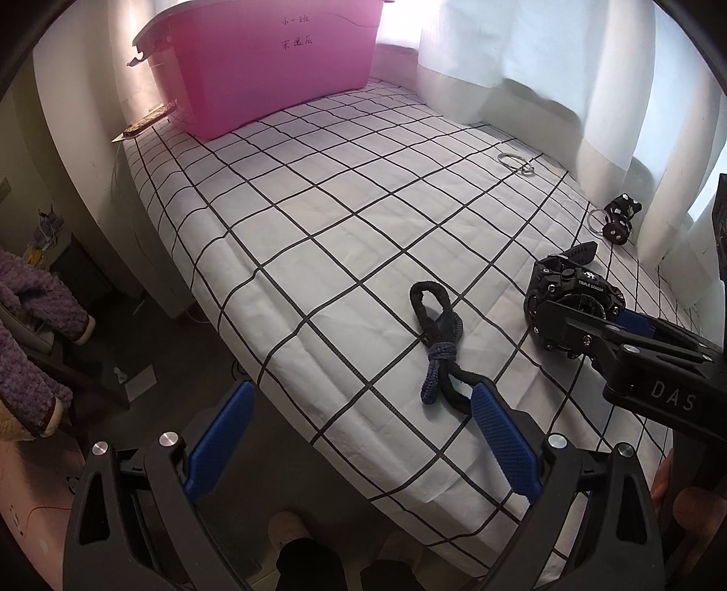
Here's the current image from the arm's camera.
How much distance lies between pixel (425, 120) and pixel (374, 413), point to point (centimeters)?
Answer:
approx. 35.3 cm
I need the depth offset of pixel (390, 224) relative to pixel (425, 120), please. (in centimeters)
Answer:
approx. -11.5 cm
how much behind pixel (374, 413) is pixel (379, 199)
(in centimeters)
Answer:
approx. 8.0 cm
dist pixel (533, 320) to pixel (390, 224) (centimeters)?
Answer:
approx. 11.5 cm
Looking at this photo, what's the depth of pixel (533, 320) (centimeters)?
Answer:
approx. 14.4 cm
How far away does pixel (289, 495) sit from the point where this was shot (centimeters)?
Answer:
approx. 65.8 cm
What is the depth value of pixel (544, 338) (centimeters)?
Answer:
approx. 13.9 cm
